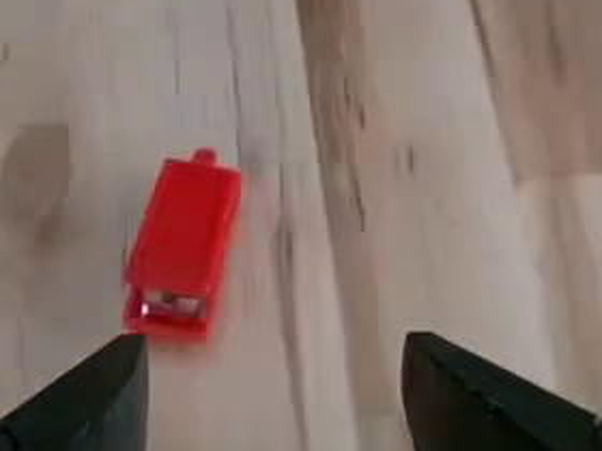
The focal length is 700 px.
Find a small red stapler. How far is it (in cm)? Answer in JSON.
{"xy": [181, 252], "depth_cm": 13.0}
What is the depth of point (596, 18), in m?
0.17
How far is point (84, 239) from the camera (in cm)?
15.5
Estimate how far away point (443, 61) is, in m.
0.17
